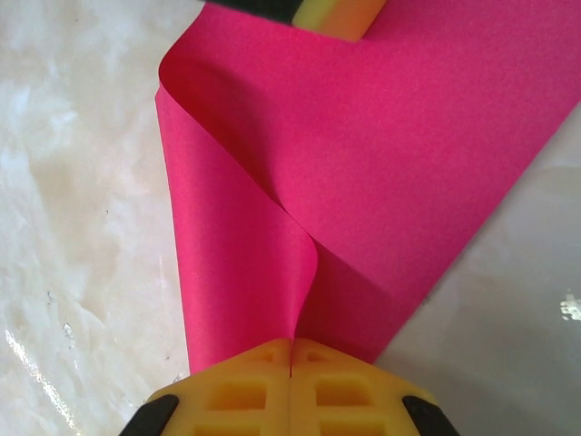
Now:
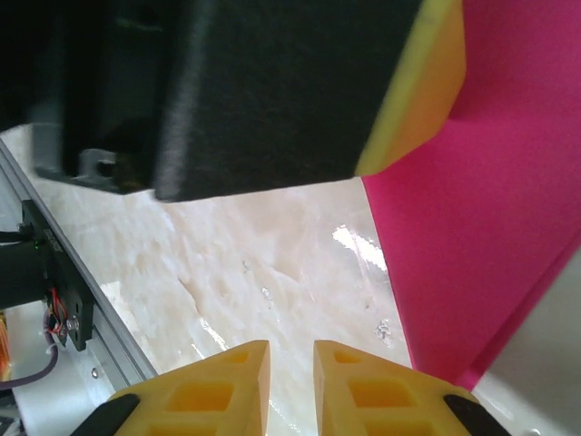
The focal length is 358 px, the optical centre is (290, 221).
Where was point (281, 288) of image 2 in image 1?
[85, 327]
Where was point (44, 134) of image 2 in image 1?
moved
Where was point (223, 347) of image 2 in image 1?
[10, 389]
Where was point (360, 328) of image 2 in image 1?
[159, 379]
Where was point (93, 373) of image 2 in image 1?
out of view
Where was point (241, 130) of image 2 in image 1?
moved
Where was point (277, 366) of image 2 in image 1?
[69, 415]
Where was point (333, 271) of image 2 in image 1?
[140, 316]
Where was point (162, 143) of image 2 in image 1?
moved
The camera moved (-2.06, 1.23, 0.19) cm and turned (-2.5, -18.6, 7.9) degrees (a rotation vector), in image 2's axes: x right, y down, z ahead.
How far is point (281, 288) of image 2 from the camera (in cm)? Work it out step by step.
In image 1: (85, 327)
Lens distortion: small
With the camera's turn undone = (85, 327) rotated by (2.5, 18.6, -7.9) degrees = (233, 316)
Shift in x = 233 − 281 = -48 px
Pixels from centre = 233 − 290 = -57 px
Depth = (focal length × move right − pixels from centre × move ahead) / shift = (358 × (-2.06) − (-57) × 0.19) / (-48) = (-737.48 − (-10.83)) / (-48) = -726.65 / (-48) = 15.1 cm
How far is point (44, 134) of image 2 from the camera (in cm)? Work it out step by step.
In image 1: it moved, so can't triangulate
Estimated depth ≈ 5.3 cm
